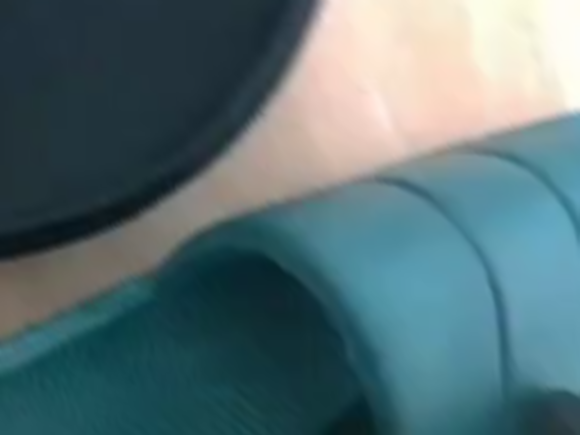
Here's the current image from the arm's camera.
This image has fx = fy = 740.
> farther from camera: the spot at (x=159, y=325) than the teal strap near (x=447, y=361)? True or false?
True
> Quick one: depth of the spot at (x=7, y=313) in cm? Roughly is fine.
12 cm
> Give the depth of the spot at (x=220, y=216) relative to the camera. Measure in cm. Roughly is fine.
14 cm
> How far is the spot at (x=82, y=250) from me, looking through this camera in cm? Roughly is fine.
13 cm
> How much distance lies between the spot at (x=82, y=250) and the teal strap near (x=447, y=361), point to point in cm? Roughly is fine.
6 cm
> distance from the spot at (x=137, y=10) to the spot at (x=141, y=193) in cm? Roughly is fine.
3 cm
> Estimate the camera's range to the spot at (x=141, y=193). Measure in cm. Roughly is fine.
11 cm
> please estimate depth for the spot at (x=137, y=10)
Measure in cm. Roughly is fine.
11 cm
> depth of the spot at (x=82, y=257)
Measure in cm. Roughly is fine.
13 cm
